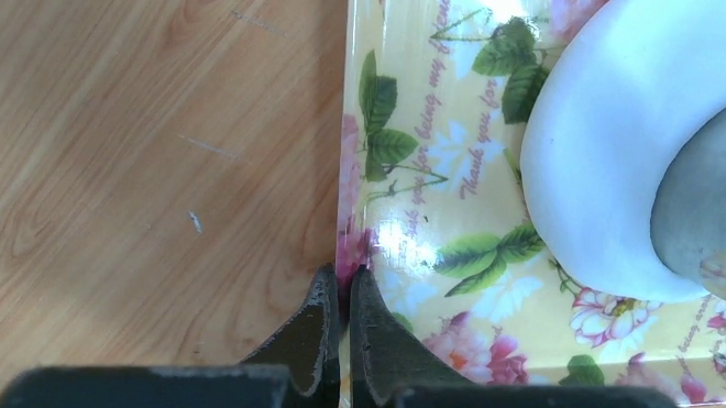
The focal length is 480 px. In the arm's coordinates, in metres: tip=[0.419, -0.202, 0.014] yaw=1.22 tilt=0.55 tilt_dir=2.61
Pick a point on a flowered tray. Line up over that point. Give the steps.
Flowered tray: at (466, 20)
Going straight down, the gripper lands at: (345, 275)
Gap right in the picture ~ 0.031 m
Gap up in the picture ~ 0.076 m
Picture right, in the arm's axes = (cos(yaw), sin(yaw)) = (cos(1.22), sin(1.22)) = (0.344, 0.939)
Picture up, in the arm's axes = (-sin(yaw), cos(yaw)) = (-0.939, 0.344)
Move = gap right * picture right + gap up * picture up = 0.031 * (0.344, 0.939) + 0.076 * (-0.939, 0.344) = (-0.061, 0.055) m
Goal = tip + move = (0.419, -0.202) + (-0.061, 0.055) = (0.358, -0.147) m
Distance to move = sqrt((-0.061)**2 + 0.055**2) = 0.082 m
Lined up already (within 0.02 m)? 0.082 >= 0.02, so no
